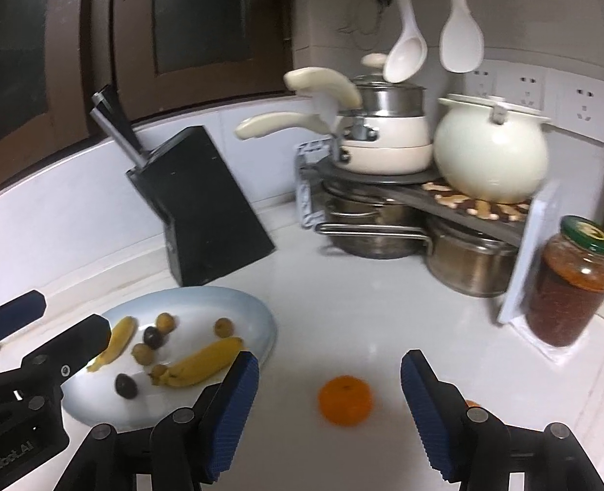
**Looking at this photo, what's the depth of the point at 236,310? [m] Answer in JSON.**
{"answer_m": 0.368}

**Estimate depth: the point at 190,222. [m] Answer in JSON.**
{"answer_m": 0.398}

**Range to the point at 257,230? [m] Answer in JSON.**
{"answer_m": 0.474}

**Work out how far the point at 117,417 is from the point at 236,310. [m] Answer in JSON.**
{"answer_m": 0.201}

